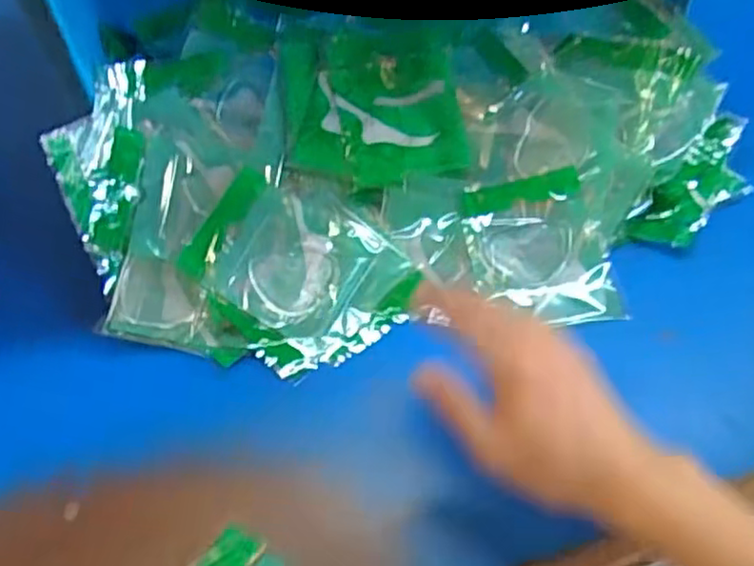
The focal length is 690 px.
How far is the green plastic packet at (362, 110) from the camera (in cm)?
57.9
